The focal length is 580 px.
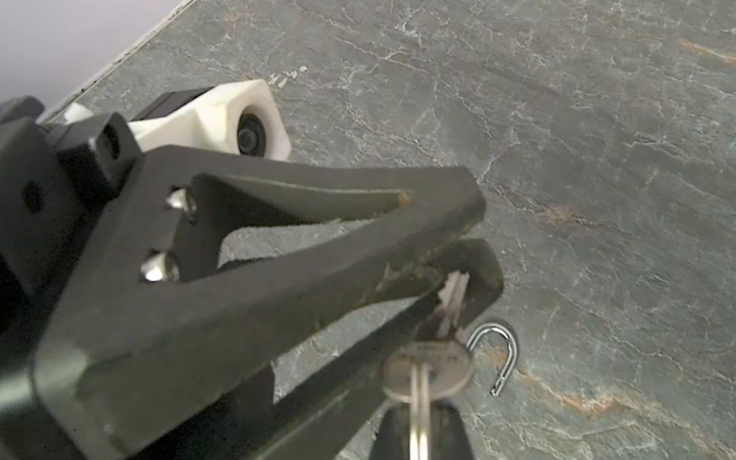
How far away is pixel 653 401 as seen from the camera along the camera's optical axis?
351 millimetres

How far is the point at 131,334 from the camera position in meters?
0.097

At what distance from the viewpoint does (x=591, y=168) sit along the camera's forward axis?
0.407 m

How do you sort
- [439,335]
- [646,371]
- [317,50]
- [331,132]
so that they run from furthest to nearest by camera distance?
[317,50], [331,132], [646,371], [439,335]

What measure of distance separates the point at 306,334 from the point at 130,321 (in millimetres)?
29

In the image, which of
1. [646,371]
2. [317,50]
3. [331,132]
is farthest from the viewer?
[317,50]

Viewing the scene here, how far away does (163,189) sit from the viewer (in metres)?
0.133

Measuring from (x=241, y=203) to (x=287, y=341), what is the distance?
0.139 feet

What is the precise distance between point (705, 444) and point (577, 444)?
2.74 inches

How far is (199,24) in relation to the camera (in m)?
0.570

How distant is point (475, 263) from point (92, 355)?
0.249 feet

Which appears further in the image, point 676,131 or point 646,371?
point 676,131

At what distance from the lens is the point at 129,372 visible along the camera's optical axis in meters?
0.096

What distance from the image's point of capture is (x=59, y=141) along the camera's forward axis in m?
0.129

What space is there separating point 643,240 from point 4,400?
1.224 ft

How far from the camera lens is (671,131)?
1.311 ft

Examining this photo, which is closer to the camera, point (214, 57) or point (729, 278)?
point (729, 278)

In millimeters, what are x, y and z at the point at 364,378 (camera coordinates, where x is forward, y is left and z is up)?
(121, 0, -26)

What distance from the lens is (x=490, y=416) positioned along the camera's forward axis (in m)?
0.375

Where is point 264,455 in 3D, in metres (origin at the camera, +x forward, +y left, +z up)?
(0.117, 0.018, -0.037)

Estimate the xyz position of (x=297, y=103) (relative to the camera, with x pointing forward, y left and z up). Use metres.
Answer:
(0.500, 0.059, 0.105)

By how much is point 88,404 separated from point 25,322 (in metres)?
0.022
